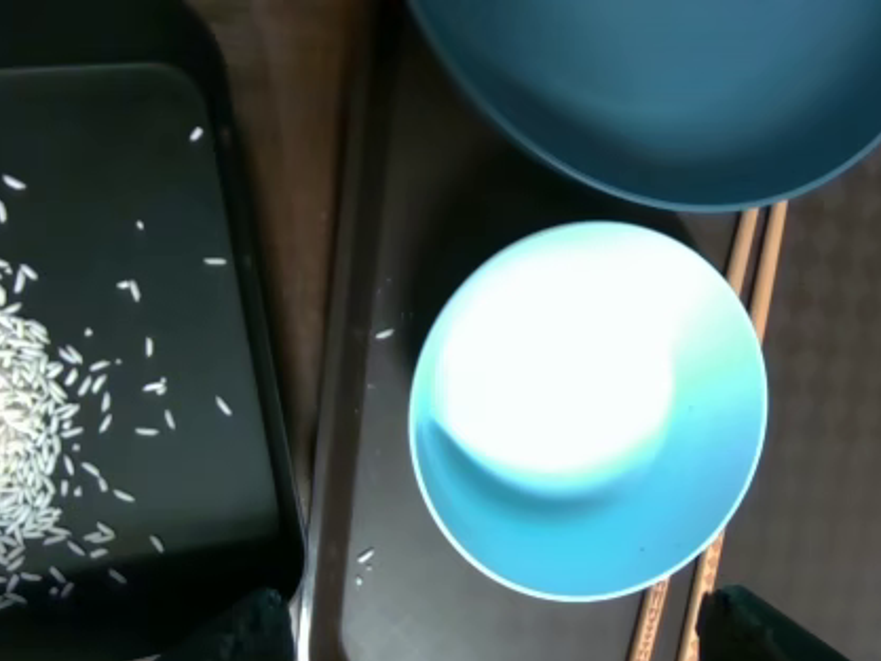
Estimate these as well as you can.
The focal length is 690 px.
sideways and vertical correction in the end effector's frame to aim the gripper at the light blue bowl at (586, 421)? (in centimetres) 3.6 right, 5.6 down
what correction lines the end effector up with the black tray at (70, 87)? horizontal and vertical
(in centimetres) 12.8 left, 6.1 up
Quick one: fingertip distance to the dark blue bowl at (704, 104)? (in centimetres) 22.4
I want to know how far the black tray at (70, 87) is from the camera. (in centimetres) 20.8
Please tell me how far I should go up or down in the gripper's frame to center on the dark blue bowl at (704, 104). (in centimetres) 5.3 up
